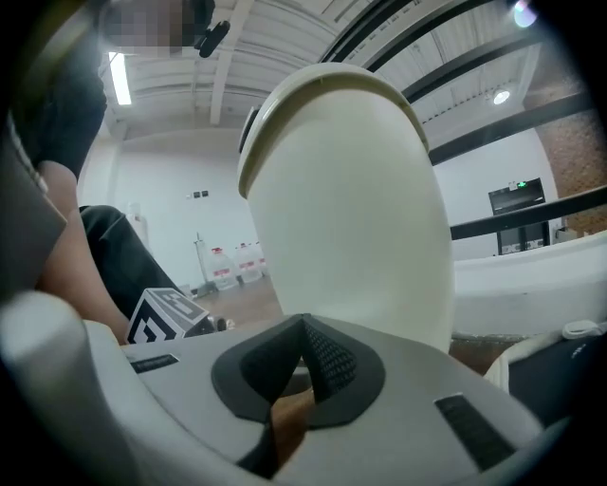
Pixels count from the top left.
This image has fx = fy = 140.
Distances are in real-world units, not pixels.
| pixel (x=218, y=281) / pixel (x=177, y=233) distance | 0.96 m |
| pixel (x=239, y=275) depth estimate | 1.90 m |
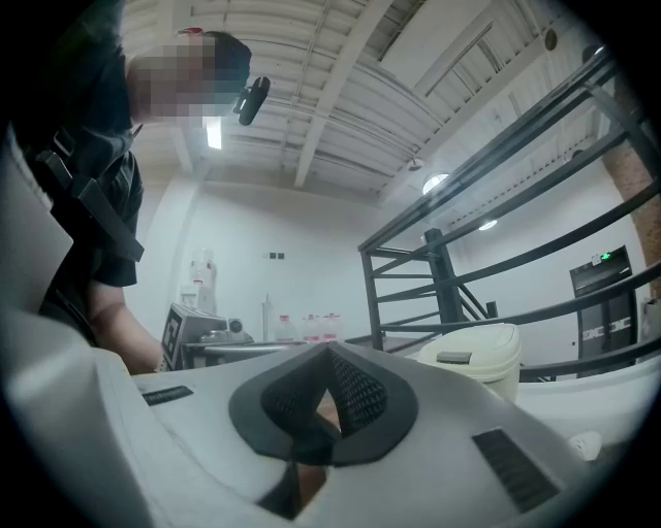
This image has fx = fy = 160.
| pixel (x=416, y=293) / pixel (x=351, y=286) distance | 1.97 m |
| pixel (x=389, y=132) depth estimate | 2.21 m |
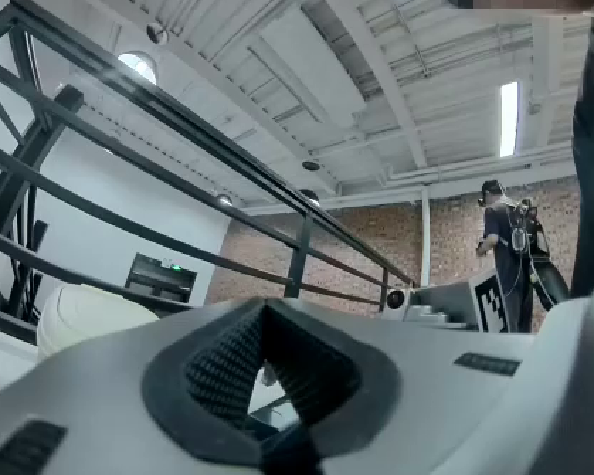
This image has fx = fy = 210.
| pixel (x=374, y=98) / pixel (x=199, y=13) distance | 2.69 m |
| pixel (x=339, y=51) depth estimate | 2.06 m |
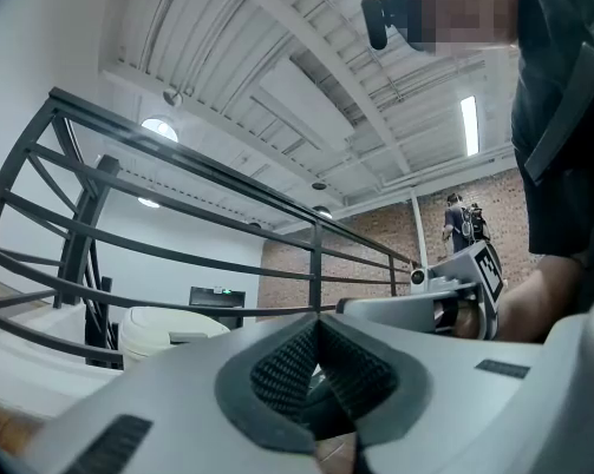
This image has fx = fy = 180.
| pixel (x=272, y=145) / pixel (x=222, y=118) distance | 1.12 m |
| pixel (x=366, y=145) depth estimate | 3.04 m |
